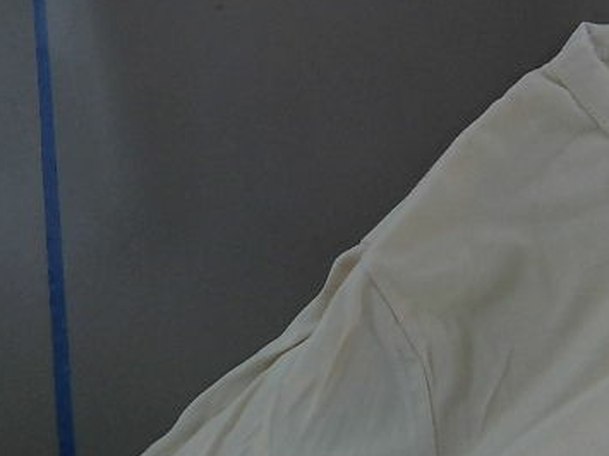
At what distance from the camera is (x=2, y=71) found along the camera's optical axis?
487mm

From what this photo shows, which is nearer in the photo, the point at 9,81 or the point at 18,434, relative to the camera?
the point at 18,434

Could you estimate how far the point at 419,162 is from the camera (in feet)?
1.178

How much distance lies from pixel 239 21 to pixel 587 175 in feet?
0.657

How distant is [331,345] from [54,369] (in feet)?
0.523

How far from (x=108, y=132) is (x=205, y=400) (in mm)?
158

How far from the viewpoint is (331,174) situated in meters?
0.377

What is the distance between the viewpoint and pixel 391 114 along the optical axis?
0.369 meters

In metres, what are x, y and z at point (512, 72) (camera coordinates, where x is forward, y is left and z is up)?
(0.347, -0.093, 0.069)

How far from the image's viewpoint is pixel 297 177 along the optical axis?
0.385 meters

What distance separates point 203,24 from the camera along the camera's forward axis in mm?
428

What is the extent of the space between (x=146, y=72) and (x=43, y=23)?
0.091 m

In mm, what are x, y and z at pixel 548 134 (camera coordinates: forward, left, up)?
(333, -105, 40)

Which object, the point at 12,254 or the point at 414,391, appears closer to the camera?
the point at 414,391

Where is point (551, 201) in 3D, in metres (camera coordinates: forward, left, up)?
(0.328, -0.104, 0.011)

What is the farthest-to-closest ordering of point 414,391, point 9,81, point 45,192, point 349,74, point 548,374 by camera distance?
point 9,81 → point 45,192 → point 349,74 → point 414,391 → point 548,374

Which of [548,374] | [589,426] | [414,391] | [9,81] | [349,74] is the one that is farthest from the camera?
[9,81]

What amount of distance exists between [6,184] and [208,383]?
0.180m

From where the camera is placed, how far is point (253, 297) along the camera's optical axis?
383 mm

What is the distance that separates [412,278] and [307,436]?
83 mm

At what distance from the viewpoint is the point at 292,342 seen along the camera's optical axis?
0.367 meters

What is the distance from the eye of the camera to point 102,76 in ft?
1.482
